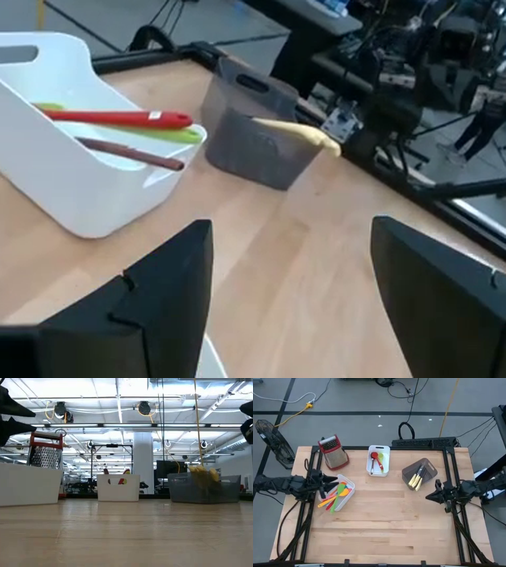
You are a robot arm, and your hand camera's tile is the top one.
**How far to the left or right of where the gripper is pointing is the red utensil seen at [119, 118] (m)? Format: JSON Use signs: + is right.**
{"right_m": -0.122}

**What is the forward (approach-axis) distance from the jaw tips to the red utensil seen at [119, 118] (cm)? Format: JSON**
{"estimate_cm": 26.3}

